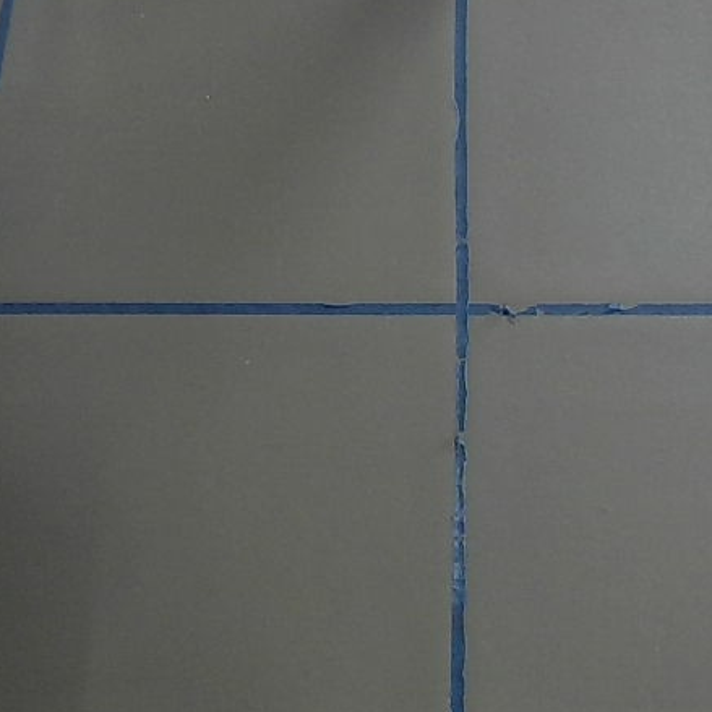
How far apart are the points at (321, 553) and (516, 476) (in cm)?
15.5
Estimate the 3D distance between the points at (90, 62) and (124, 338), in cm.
26.8
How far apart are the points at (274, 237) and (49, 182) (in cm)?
19.4
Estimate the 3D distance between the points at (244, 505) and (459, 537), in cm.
16.3
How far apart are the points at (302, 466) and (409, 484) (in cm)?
8.2
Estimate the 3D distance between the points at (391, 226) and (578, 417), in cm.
22.4
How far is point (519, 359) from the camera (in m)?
0.887
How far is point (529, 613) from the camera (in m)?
0.819
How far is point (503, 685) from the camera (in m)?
0.796
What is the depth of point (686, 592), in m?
0.819
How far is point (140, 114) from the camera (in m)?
0.962
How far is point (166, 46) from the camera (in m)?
0.984
